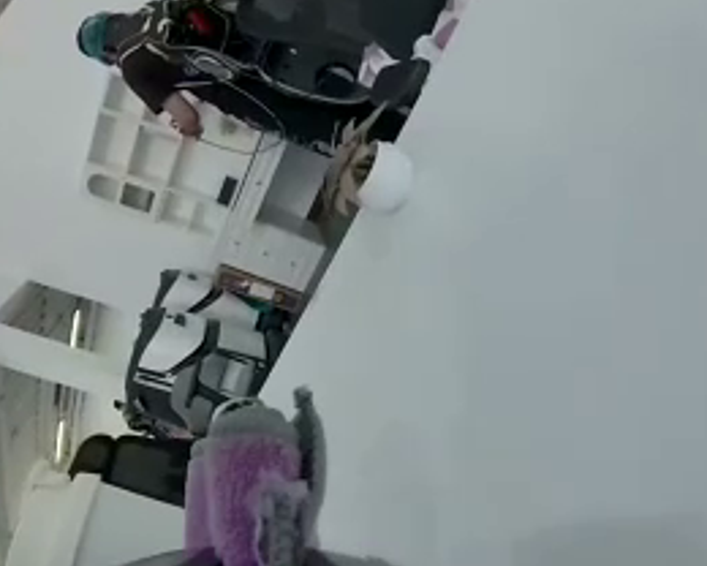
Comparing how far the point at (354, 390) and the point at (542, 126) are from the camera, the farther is the point at (354, 390).
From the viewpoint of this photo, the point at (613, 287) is 16.8 cm away.
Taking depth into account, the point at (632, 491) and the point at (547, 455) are 3.8 cm apart.
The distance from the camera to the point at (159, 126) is 278.7 cm.
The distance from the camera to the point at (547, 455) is 16.0 cm.
